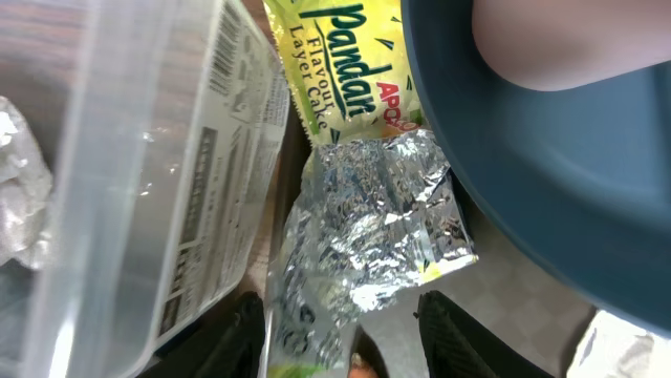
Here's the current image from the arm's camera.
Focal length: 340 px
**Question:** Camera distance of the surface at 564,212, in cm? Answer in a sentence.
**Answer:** The surface at 564,212 appears at a camera distance of 12.4 cm.

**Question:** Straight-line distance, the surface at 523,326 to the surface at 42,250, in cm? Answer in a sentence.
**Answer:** Taking depth into account, the surface at 523,326 and the surface at 42,250 are 19.6 cm apart.

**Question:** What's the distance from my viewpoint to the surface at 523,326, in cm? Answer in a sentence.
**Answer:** The range from the camera to the surface at 523,326 is 13.7 cm.

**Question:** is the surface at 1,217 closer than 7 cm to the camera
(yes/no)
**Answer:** No

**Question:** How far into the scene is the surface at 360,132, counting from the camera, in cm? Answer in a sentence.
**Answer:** The surface at 360,132 is at a depth of 13.1 cm.

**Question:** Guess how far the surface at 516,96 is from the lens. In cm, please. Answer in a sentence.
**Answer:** Seen from the camera, the surface at 516,96 lies at a depth of 13.3 cm.

